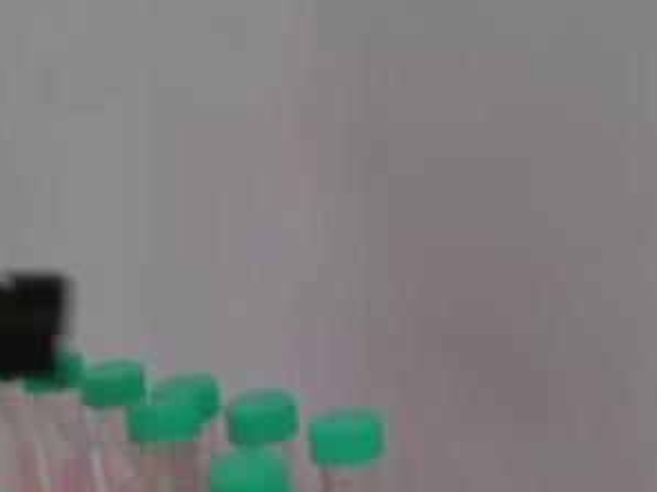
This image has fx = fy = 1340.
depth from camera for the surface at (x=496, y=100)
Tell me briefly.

48.0 cm.

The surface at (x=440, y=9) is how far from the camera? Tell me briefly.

It's roughly 48.8 cm from the lens.

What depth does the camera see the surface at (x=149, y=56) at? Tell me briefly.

The surface at (x=149, y=56) sits about 61.2 cm away.

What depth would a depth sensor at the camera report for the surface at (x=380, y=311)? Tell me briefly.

Around 54.9 cm.

